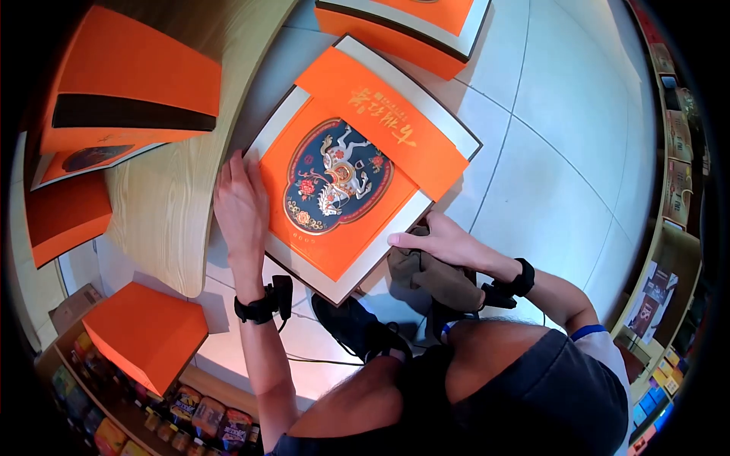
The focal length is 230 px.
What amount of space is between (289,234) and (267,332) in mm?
153

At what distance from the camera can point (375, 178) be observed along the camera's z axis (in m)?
0.321

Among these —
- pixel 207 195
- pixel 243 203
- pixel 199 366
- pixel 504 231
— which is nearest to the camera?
pixel 243 203

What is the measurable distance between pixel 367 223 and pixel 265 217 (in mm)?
144

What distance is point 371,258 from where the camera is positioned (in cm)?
35.5

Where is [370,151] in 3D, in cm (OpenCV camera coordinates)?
(1.2, -10.9, 31.0)

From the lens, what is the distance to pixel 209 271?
1.590ft

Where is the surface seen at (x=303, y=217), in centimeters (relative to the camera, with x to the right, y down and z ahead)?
(-8.6, -1.8, 33.7)

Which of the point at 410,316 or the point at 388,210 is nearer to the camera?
the point at 388,210

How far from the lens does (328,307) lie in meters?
0.435

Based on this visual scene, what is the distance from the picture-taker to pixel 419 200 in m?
0.329

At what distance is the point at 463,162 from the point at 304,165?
22.9 centimetres

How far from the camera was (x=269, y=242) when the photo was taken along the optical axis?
344mm

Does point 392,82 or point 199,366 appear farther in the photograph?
point 199,366

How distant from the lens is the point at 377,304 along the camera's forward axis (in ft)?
1.612

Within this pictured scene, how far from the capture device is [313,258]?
35.4cm

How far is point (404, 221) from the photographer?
0.338 metres

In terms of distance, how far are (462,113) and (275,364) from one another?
0.554m

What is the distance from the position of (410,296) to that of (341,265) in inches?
8.40

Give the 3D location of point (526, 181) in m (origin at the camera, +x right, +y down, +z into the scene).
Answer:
(0.370, -0.109, 0.422)

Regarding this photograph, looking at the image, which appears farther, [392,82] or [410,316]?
[410,316]

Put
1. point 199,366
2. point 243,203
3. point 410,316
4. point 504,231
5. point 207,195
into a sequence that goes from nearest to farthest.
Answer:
1. point 243,203
2. point 207,195
3. point 504,231
4. point 410,316
5. point 199,366

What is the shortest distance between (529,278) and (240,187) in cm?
41.3
